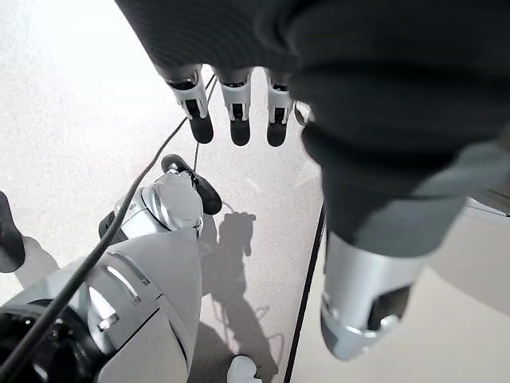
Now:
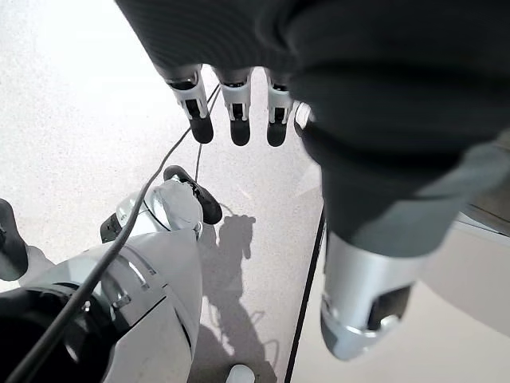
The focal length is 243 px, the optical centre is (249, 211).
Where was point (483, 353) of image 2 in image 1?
[491, 339]
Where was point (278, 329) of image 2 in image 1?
[279, 321]
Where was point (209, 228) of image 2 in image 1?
[209, 218]
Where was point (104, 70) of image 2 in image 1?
[99, 55]
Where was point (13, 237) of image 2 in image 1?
[8, 228]
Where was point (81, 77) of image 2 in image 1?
[75, 62]
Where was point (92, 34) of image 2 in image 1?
[86, 17]
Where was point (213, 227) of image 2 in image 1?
[213, 218]
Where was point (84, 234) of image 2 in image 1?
[81, 224]
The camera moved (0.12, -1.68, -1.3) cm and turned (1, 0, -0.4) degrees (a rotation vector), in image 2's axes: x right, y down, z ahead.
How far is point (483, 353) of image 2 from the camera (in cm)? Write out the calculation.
Same point in image 1: (491, 339)
Lens distortion: small
Corrected for the turn = (491, 339) rotated by (-1, 0, 0.4) degrees = (492, 346)
Disparity in x = 492 − 483 = 9 px, too small to triangulate
Depth by eye ≈ 36.5 cm
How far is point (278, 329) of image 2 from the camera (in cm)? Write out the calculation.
Same point in image 1: (279, 321)
Lens distortion: small
Corrected for the turn = (279, 321) rotated by (-1, 0, 0.4) degrees = (278, 326)
Disparity in y = 326 − 329 = -3 px, too small to triangulate
Depth by eye ≈ 86.8 cm
